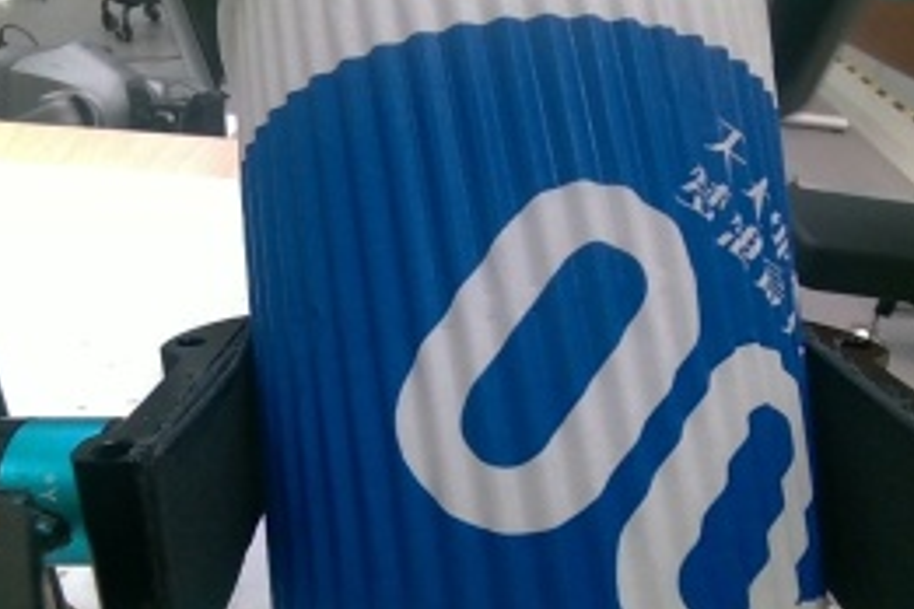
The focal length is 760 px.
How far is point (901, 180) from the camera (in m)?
2.445
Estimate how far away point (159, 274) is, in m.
0.388
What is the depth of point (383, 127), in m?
0.077
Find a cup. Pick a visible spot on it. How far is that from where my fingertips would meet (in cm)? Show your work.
Where the fingertips would meet: at (509, 410), depth ≈ 11.4 cm
Cup: at (544, 558), depth ≈ 7.1 cm
Forward = object depth - fingertip depth = 7.1 - 11.4 = -4.3 cm
Right of the fingertips ≈ 0.0 cm
Down from the fingertips ≈ 1.1 cm
Straight-line distance = √(forward² + right² + down²) = √((-4.3)² + 0.0² + 1.1²) = 4.4 cm
